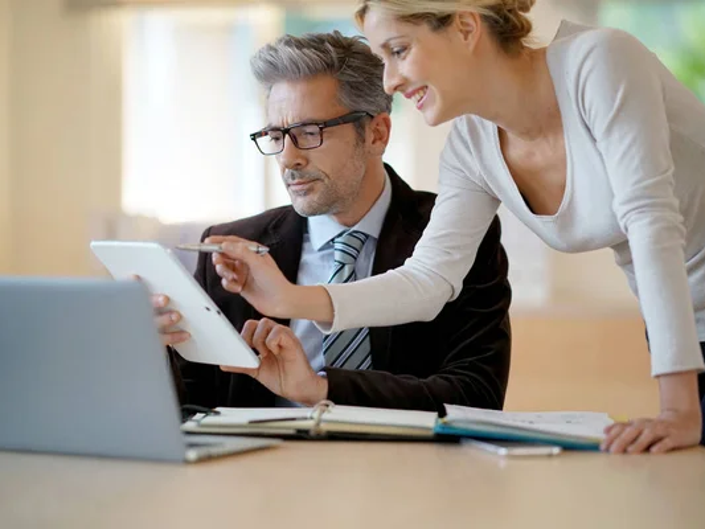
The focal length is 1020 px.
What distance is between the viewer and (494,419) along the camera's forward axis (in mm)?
1320

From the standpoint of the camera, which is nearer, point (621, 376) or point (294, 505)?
point (294, 505)

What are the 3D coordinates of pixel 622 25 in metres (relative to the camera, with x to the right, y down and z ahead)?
(1.44, -1.27, 5.45)

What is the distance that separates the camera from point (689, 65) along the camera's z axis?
545cm

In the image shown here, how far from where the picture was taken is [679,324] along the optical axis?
4.24 feet

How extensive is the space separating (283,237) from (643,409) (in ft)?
8.52

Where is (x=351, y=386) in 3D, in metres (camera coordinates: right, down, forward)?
(0.00, 0.20, 1.67)

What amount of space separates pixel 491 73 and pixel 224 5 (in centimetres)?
417

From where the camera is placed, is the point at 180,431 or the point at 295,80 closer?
the point at 180,431

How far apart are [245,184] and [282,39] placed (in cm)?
355

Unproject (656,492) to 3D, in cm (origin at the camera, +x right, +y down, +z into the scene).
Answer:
(31, 23, 103)

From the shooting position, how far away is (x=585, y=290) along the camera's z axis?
5310 millimetres

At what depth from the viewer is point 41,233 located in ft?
18.9

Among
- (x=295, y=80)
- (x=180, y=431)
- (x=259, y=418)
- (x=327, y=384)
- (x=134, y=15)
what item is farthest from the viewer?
(x=134, y=15)

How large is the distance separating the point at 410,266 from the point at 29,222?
4.47 meters

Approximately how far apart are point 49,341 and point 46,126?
4.89 meters

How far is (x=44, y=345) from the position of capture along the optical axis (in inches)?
44.9

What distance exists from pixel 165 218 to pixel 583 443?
4.65 metres

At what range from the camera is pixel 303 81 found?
2.04 m

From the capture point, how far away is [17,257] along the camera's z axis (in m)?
5.73

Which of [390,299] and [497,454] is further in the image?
[390,299]

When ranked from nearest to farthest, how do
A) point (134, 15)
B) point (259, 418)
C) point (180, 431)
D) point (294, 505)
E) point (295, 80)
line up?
point (294, 505), point (180, 431), point (259, 418), point (295, 80), point (134, 15)

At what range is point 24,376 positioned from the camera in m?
1.18
